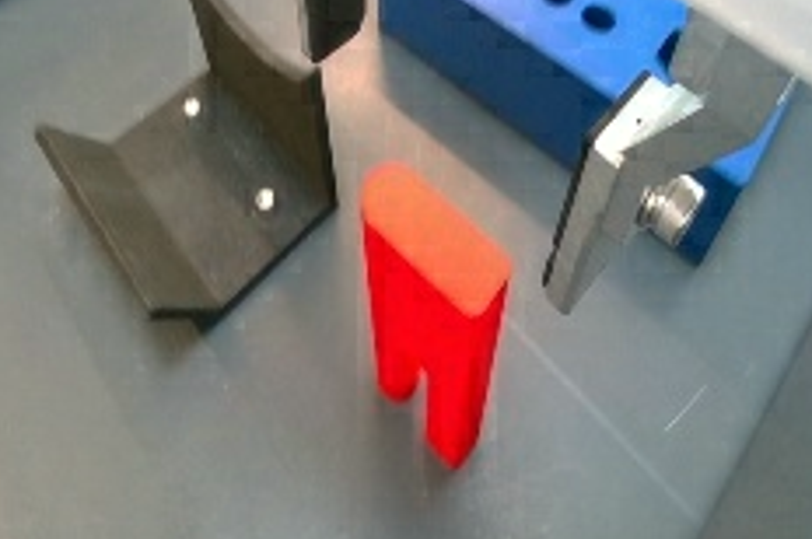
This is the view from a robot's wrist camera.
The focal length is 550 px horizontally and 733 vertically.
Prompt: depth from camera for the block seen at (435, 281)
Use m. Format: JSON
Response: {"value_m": 0.166}

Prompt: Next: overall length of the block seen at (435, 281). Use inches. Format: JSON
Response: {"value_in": 4.1}

